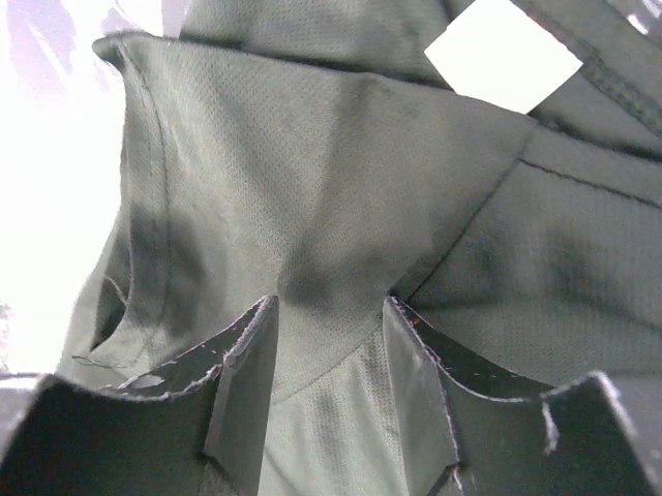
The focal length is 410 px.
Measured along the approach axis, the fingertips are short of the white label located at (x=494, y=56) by 3.1cm.
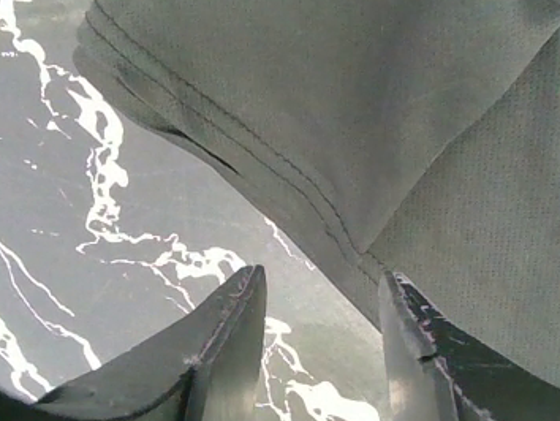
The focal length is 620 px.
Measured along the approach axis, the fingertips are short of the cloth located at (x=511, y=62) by 6.4cm.
